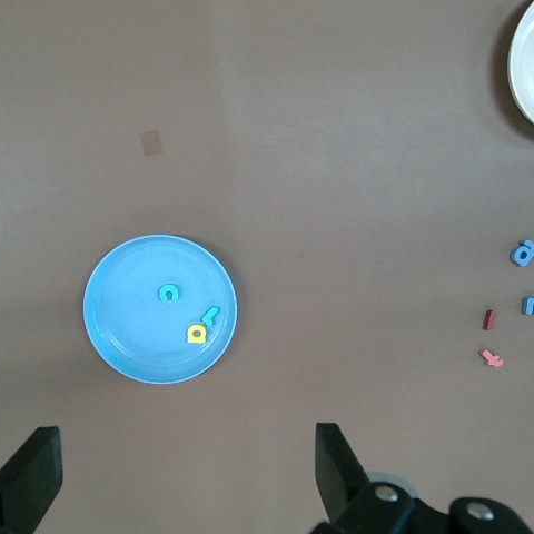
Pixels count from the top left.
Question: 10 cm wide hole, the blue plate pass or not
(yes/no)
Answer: No

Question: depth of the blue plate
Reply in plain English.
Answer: From where the picture was taken, the blue plate is about 57.3 cm away.

